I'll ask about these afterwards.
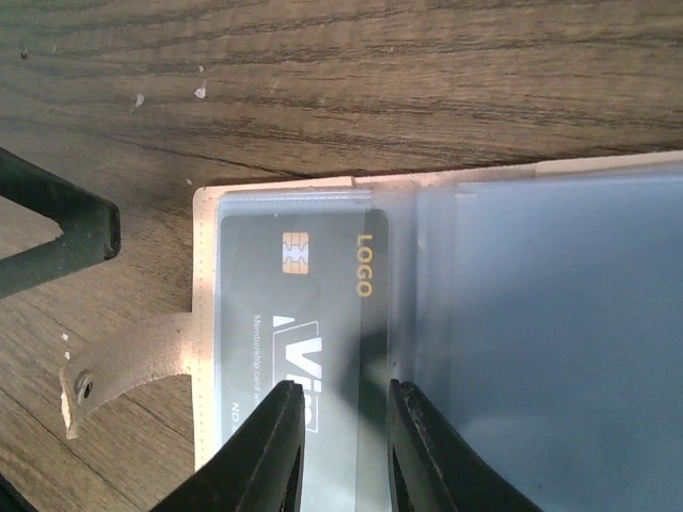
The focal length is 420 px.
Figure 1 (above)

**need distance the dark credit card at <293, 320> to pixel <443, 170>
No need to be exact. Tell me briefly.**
approx 2 in

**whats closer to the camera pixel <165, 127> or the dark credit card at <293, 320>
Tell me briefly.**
It's the dark credit card at <293, 320>.

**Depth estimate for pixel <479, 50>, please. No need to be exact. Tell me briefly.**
I'd say 4 in.

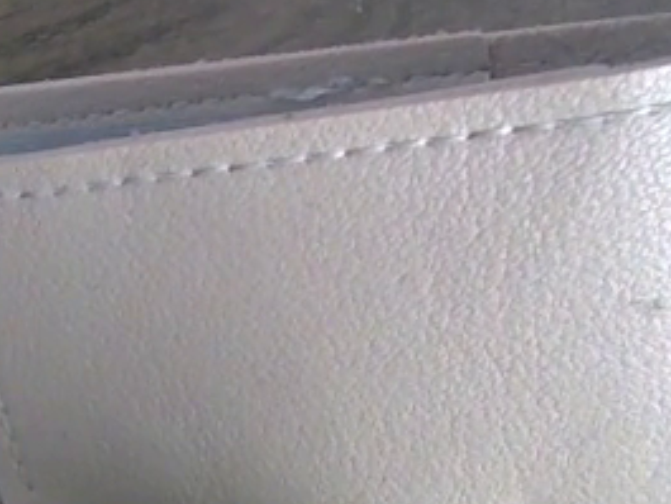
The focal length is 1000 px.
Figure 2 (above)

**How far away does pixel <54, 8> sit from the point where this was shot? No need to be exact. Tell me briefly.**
Estimated at 8 in.

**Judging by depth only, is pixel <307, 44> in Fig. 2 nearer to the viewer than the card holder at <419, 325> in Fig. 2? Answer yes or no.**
no

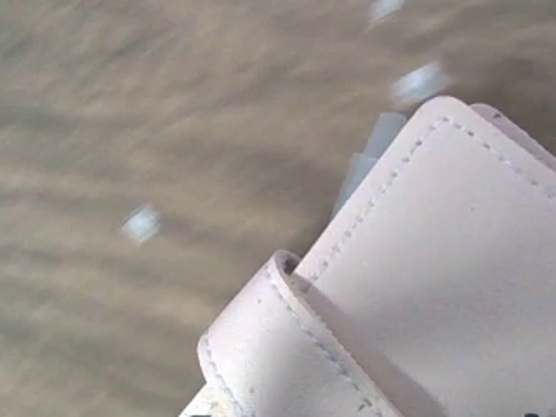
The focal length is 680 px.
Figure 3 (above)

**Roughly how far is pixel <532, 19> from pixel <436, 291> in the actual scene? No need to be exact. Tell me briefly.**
Just about 2 in.

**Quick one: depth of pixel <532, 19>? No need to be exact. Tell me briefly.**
Approximately 4 in.

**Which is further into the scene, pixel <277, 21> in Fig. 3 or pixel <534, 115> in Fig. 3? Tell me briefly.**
Pixel <277, 21> in Fig. 3 is the more distant one.

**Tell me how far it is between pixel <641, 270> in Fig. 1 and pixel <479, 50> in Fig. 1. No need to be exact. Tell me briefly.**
roughly 2 in

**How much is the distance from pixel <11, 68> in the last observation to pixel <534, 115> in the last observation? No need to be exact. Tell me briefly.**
The distance is about 5 in.

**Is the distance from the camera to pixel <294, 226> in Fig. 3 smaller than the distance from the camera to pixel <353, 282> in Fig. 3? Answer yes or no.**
no

